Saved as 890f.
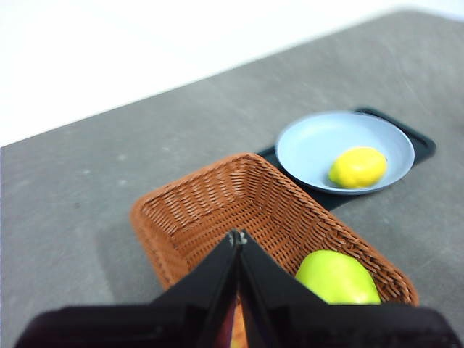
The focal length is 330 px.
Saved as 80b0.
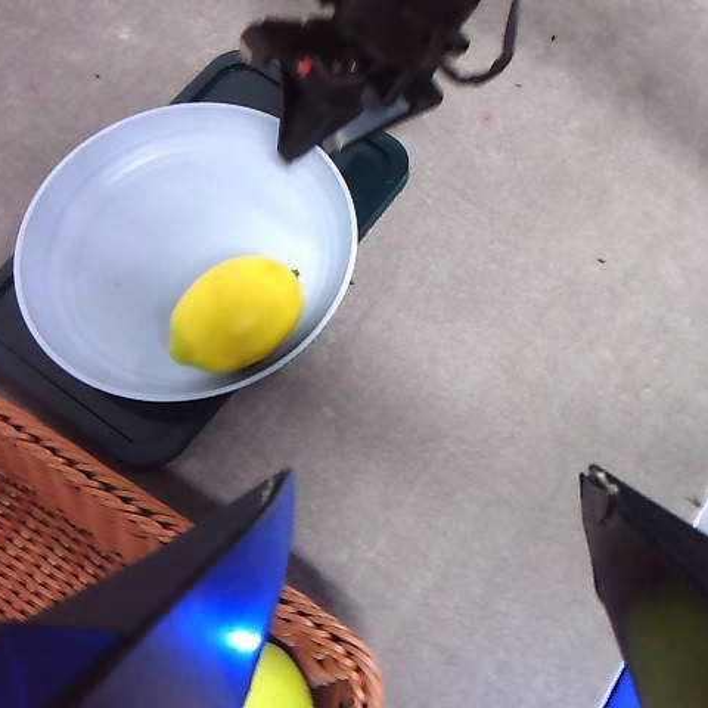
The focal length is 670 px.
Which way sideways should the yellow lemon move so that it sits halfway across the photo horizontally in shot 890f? left
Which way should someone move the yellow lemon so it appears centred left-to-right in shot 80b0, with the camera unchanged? right
